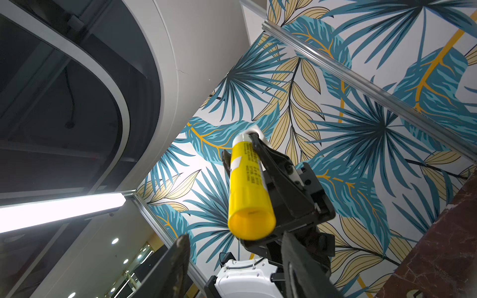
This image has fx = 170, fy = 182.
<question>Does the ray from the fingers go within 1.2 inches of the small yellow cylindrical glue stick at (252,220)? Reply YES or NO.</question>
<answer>YES.</answer>
